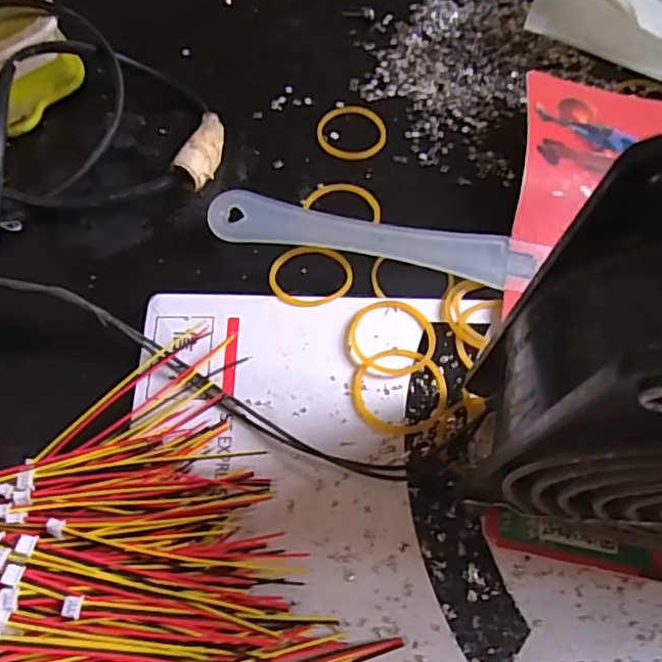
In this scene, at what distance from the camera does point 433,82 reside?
27.6 centimetres

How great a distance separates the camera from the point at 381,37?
0.291 meters

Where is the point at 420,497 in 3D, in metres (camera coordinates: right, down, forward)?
(0.028, 0.052, 0.186)

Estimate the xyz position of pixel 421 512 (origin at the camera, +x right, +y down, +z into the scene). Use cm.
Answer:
(2.8, 5.6, 18.4)

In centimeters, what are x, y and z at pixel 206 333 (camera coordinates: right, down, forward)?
(-4.3, 0.1, 20.9)

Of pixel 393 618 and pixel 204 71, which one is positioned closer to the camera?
pixel 393 618

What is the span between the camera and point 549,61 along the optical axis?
0.284 metres

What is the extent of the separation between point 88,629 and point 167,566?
24 millimetres

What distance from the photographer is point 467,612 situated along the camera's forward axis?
0.562ft

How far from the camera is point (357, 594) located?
0.564 feet

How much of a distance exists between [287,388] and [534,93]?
15.9 cm

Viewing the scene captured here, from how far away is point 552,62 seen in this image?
0.284 m

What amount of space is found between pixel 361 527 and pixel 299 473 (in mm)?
26

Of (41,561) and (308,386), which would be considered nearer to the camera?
(41,561)

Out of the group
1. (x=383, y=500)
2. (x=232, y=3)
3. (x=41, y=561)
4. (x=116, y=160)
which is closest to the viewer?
(x=41, y=561)

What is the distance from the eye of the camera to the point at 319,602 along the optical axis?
0.558 feet

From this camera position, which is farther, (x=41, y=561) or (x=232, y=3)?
(x=232, y=3)

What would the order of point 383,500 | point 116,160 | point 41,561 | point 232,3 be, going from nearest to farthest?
point 41,561
point 383,500
point 116,160
point 232,3

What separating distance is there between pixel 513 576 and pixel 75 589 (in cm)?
12.2

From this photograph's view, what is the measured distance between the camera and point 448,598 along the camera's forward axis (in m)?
0.173

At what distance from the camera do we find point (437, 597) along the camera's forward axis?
0.173 meters

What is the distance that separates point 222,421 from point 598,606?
12.6cm

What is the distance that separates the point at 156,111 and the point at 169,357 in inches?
4.84
